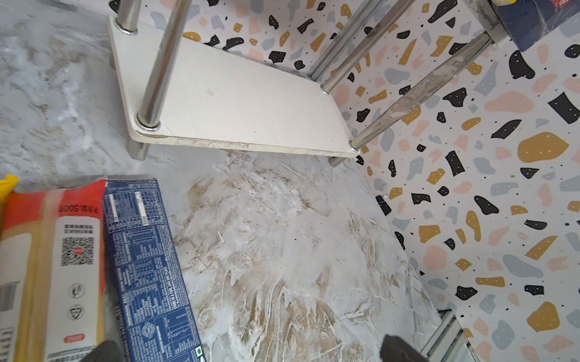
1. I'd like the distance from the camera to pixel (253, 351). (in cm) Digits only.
31.7
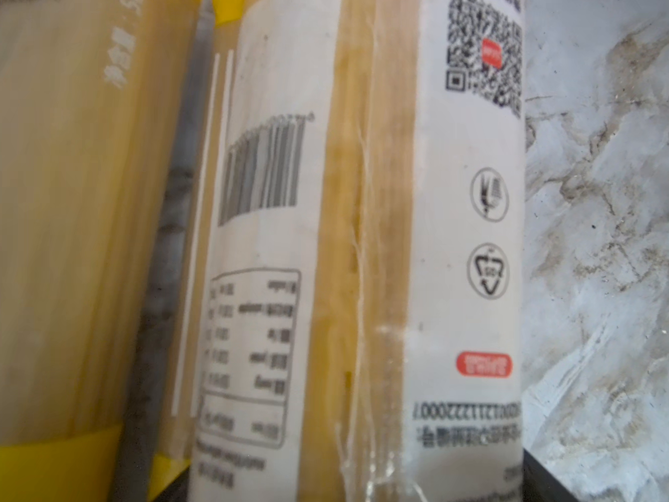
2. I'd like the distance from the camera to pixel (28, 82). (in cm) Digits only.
9.6
